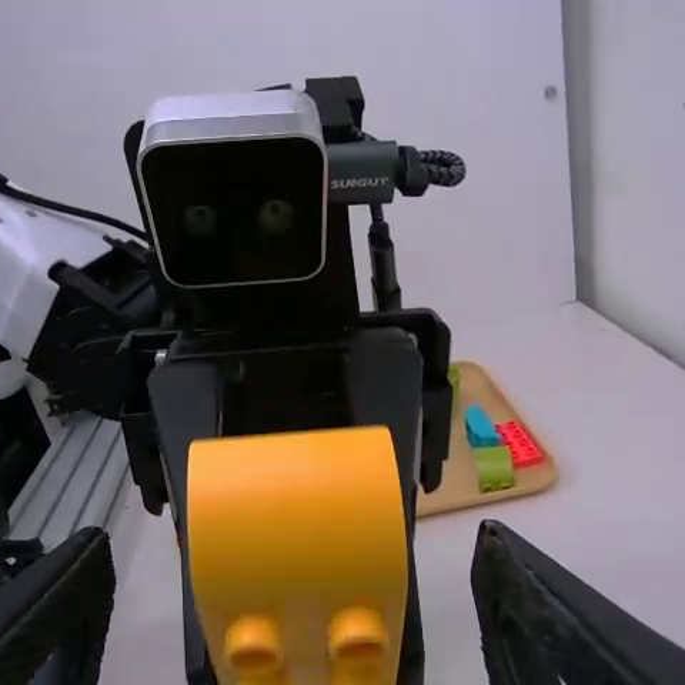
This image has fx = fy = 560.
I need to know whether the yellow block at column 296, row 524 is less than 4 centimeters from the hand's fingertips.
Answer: Yes.
